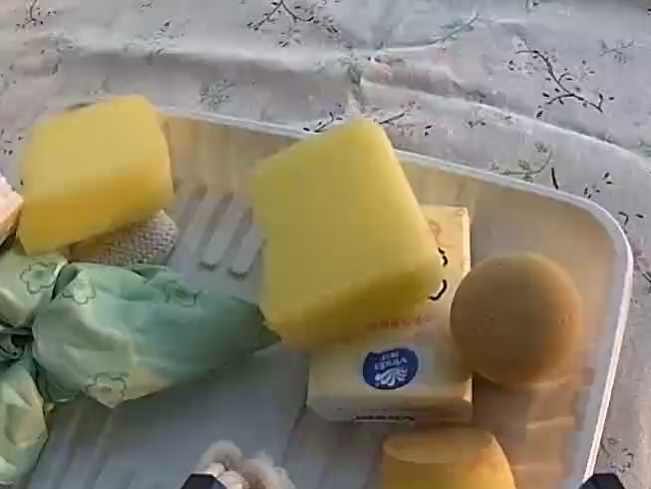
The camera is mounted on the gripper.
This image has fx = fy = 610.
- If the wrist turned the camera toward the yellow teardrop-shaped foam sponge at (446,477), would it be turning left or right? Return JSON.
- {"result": "right"}
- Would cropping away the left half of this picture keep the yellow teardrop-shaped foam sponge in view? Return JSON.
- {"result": "yes"}
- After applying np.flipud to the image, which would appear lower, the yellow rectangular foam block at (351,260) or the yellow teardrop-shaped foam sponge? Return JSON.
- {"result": "the yellow rectangular foam block"}
